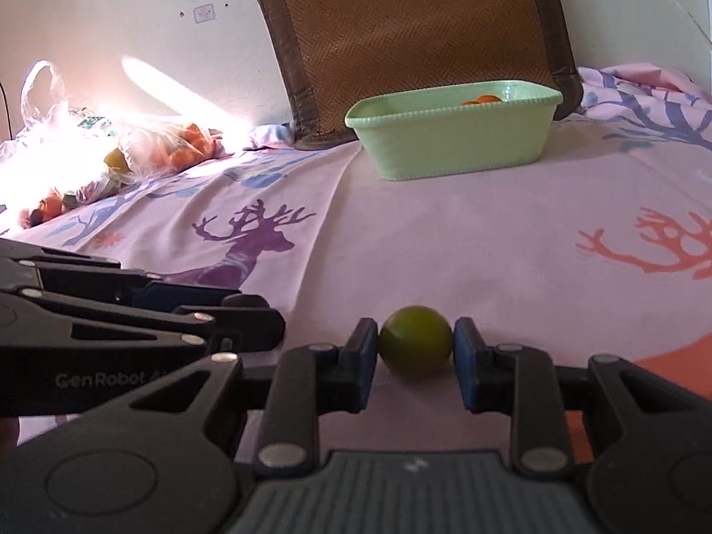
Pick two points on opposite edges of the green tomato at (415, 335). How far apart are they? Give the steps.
Physical size ≈ 2.5 cm
Endpoints: (415, 305), (415, 382)
Apparent size = 382 − 305 = 77 px
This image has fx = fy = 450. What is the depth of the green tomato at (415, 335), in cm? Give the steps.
Distance from the camera = focal length × physical size / apparent size = 450 × 2.5 / 77 = 14.6 cm
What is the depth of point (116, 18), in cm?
54.2
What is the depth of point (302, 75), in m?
0.578
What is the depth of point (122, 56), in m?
0.570
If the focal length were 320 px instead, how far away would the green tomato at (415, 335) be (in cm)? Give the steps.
Distance from the camera = focal length × physical size / apparent size = 320 × 2.5 / 77 = 10.4 cm
